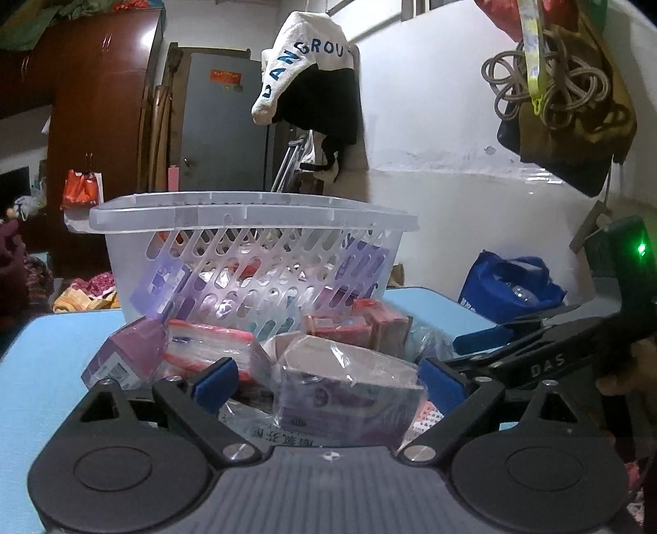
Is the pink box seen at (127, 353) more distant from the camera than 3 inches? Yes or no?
Yes.
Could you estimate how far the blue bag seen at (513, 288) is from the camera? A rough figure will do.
26 inches.
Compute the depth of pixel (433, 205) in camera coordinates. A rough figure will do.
38 inches.
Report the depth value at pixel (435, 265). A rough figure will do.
39 inches.
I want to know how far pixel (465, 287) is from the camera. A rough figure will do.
29 inches.
